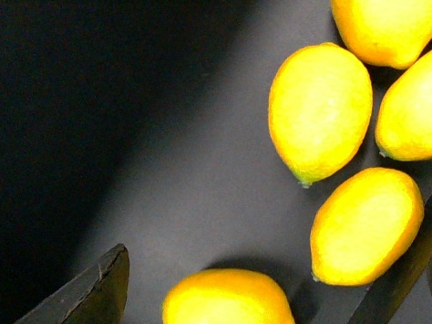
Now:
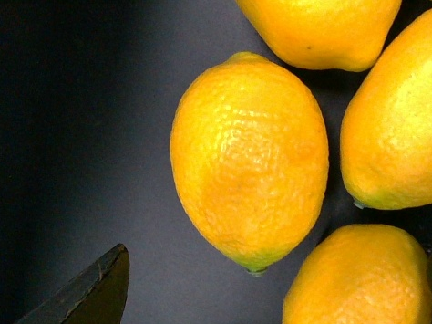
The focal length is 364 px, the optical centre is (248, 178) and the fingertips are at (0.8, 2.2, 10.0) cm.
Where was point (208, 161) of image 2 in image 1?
[299, 94]
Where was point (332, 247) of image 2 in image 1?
[359, 175]
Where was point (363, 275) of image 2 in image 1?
[377, 190]
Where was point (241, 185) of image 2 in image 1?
[318, 111]
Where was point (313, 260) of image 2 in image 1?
[343, 185]
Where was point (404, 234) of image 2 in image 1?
[408, 176]
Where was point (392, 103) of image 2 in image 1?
[419, 84]
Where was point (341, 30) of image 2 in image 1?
[398, 36]
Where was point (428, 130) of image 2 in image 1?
out of view
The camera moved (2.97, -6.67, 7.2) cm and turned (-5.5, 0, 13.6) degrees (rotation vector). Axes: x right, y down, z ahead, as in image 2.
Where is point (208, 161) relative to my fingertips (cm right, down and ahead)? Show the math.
Same point in image 1: (299, 94)
Lens distortion: small
With the camera's turn undone = (299, 94) rotated by (5.5, 0, -13.6) degrees = (274, 47)
Disparity in y = 47 - 161 = -114 px
Pixels from centre = 47 - 178 = -131 px
Depth = (focal length * move down - pixels from centre * move ahead) / disparity = (364 * (-6.67) - (-131) * 7.2) / (-114) = (-2427.88 - (-943.2)) / (-114) = -1484.68 / (-114) = 13.0 cm
Right of the camera = (x - centre x) * depth / focal length = (208 - 248) * 13.0 / 364 = -1.4 cm
Down from the camera = (y - centre y) * depth / focal length = (161 - 178) * 13.0 / 364 = -0.6 cm
Offset = (right, down, depth) - fingertips = (-1.4, -0.6, 13.0) - (0.8, 2.2, 10.0) = (-2.2, -2.8, 3.0) cm
Between the fingers? no
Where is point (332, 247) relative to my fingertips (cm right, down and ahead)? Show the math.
Same point in image 1: (359, 175)
Lens distortion: small
With the camera's turn undone = (359, 175) rotated by (5.5, 0, -13.6) degrees = (352, 114)
Disparity in y = 114 - 247 = -133 px
Pixels from centre = 114 - 178 = -64 px
Depth = (focal length * move down - pixels from centre * move ahead) / disparity = (364 * (-6.67) - (-64) * 7.2) / (-133) = (-2427.88 - (-460.8)) / (-133) = -1967.08 / (-133) = 14.8 cm
Right of the camera = (x - centre x) * depth / focal length = (332 - 248) * 14.8 / 364 = 3.4 cm
Down from the camera = (y - centre y) * depth / focal length = (247 - 178) * 14.8 / 364 = 2.8 cm
Offset = (right, down, depth) - fingertips = (3.4, 2.8, 14.8) - (0.8, 2.2, 10.0) = (2.6, 0.6, 4.8) cm
Between the fingers? no
